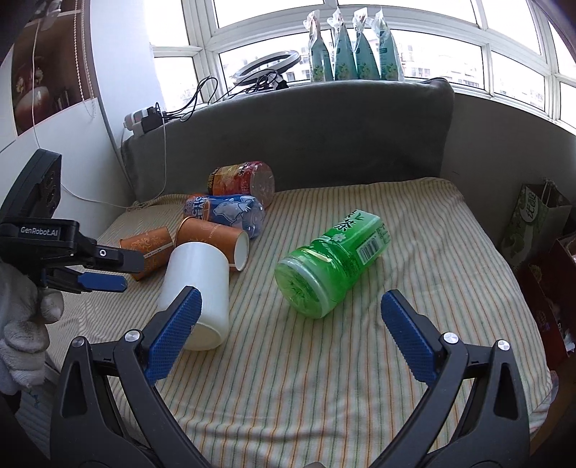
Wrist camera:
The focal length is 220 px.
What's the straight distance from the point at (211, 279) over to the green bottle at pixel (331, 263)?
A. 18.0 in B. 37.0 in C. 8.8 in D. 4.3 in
D
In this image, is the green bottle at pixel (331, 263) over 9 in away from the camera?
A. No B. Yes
A
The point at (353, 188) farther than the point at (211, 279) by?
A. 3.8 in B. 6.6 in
B
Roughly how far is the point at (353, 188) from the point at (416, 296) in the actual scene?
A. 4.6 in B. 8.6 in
B
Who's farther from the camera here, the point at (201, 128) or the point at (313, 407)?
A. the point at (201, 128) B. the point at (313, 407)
A
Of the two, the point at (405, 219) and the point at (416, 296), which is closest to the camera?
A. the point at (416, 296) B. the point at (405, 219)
A
